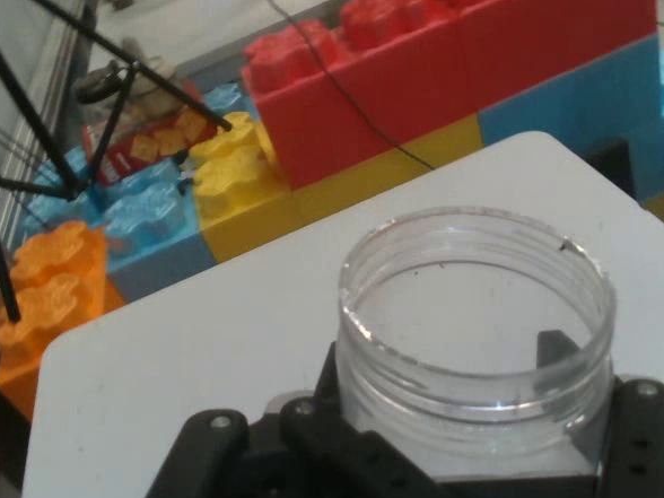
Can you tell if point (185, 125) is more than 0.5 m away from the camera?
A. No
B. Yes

B.

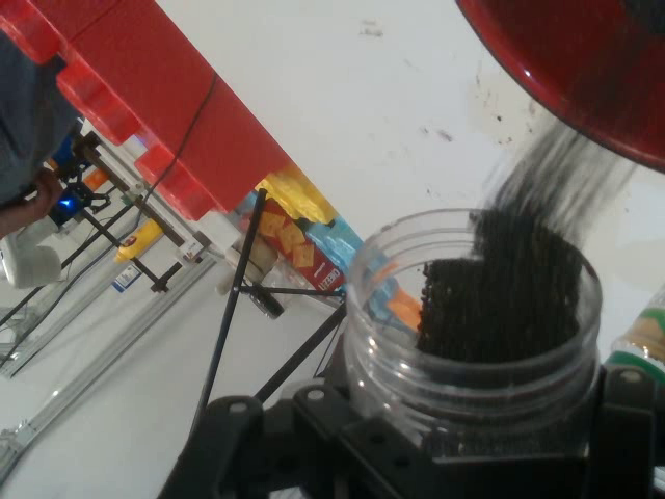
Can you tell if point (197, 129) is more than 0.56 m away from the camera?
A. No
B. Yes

B.

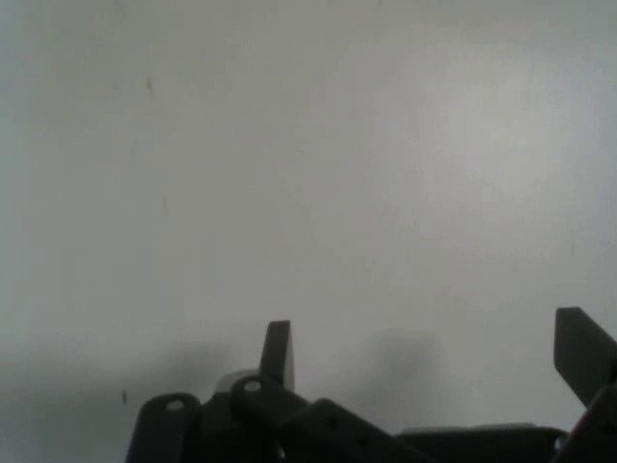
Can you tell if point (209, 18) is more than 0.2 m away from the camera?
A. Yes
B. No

A.

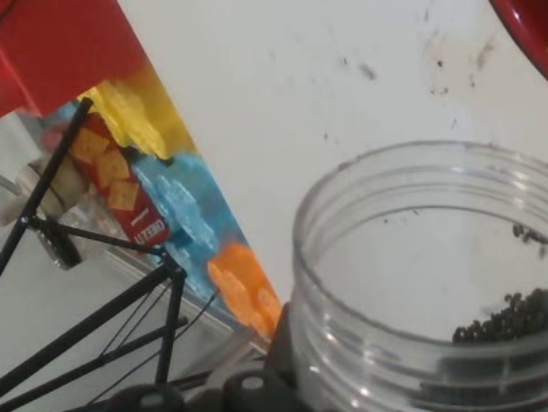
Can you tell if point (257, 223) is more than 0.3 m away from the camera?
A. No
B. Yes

B.

